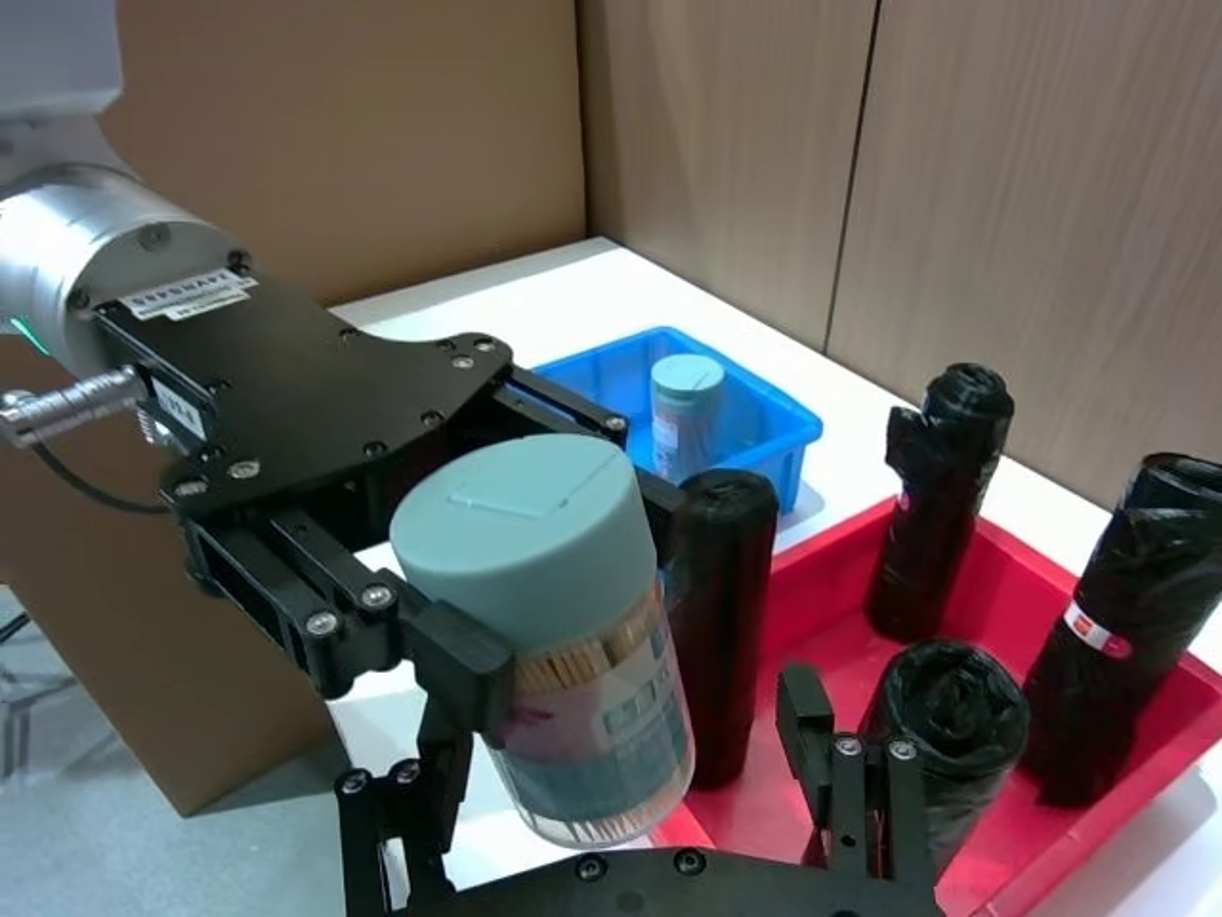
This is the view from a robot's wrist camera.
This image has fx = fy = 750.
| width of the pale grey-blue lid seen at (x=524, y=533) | 4.4 centimetres |
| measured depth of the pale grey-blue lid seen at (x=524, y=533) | 13.0 centimetres |
